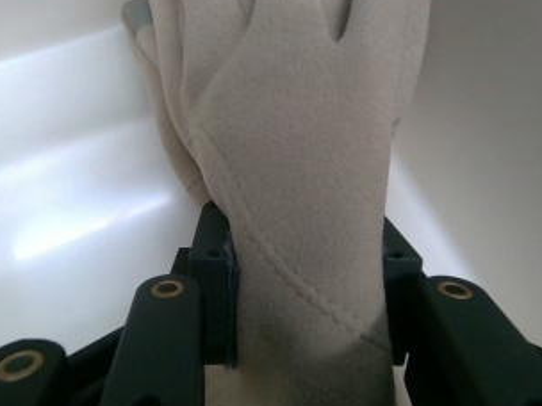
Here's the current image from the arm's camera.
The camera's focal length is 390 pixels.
Point to the beige fleece glove. Write 'absent' for anything that's not in the picture. -> (x=303, y=141)
Camera distance of the point at (x=57, y=264)? -> 14.5 centimeters, roughly.
How much distance separates the camera from the point at (x=18, y=152)? -> 15.5 centimeters.
